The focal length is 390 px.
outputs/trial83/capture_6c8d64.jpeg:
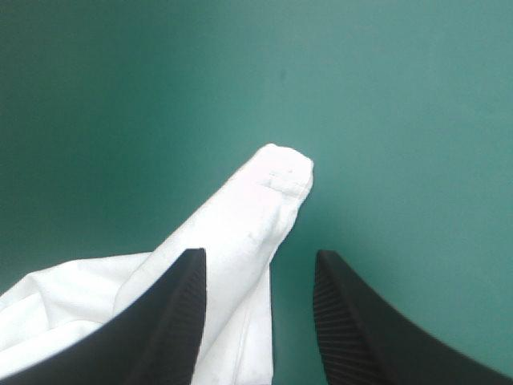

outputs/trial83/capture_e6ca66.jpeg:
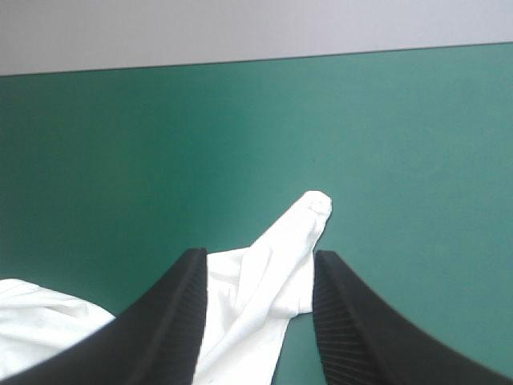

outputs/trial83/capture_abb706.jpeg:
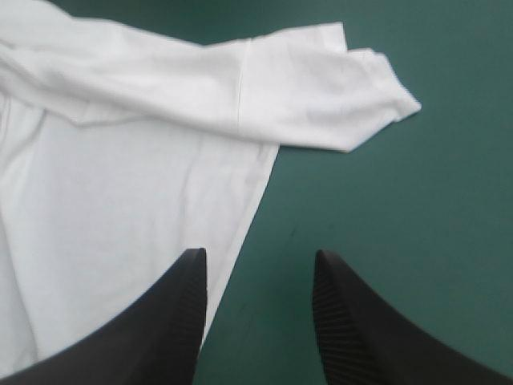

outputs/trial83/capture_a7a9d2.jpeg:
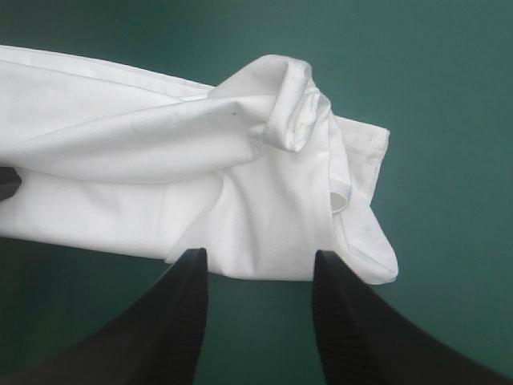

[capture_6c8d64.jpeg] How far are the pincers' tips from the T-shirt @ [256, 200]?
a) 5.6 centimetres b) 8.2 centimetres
b) 8.2 centimetres
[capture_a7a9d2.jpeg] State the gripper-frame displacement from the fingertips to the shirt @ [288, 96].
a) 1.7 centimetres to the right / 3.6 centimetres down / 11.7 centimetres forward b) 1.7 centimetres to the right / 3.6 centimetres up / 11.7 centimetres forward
b) 1.7 centimetres to the right / 3.6 centimetres up / 11.7 centimetres forward
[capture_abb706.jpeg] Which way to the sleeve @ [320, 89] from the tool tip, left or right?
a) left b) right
b) right
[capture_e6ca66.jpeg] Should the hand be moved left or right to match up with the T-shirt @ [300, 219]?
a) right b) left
a) right
